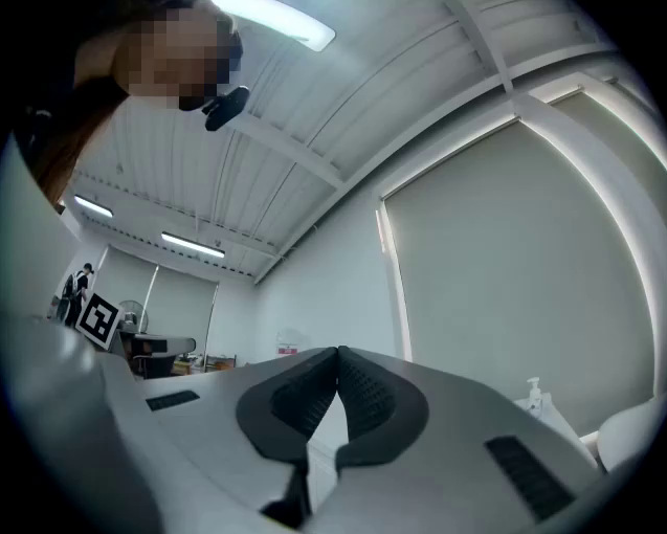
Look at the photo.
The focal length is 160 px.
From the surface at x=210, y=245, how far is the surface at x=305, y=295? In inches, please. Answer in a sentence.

The surface at x=305, y=295 lies at a distance from the surface at x=210, y=245 of about 114.8 in.

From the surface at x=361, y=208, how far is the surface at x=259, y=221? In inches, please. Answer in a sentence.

The surface at x=259, y=221 lies at a distance from the surface at x=361, y=208 of about 73.9 in.

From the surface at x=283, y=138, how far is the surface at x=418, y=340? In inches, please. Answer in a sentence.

The surface at x=418, y=340 lies at a distance from the surface at x=283, y=138 of about 85.7 in.

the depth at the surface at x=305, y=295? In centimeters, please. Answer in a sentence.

Seen from the camera, the surface at x=305, y=295 lies at a depth of 213.2 cm.

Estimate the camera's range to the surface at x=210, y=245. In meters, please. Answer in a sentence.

The surface at x=210, y=245 appears at a camera distance of 3.233 m.

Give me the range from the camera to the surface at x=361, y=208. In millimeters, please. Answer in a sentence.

The depth of the surface at x=361, y=208 is 1686 mm.

